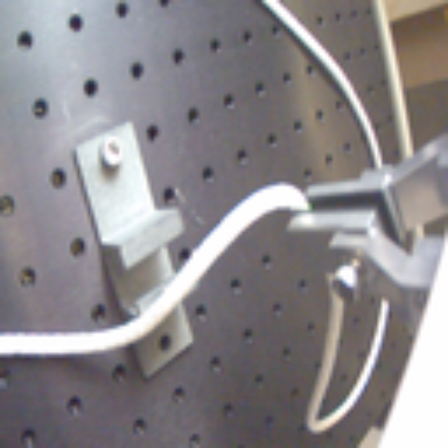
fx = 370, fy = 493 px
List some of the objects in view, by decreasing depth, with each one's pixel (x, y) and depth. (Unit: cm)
- silver screw: [110, 148], 15.4 cm
- metal bracket: [134, 232], 14.4 cm

